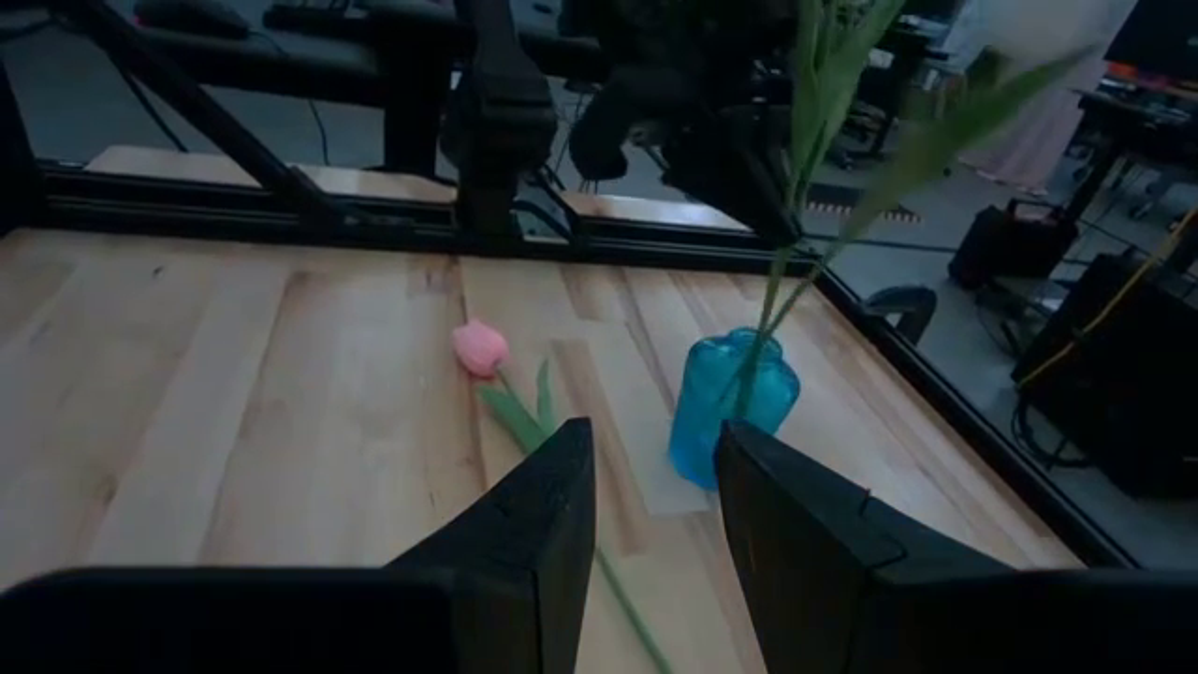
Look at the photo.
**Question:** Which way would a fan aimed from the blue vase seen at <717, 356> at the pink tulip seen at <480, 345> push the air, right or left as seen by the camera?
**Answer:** left

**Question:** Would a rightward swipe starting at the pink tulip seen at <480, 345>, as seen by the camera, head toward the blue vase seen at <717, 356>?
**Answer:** yes

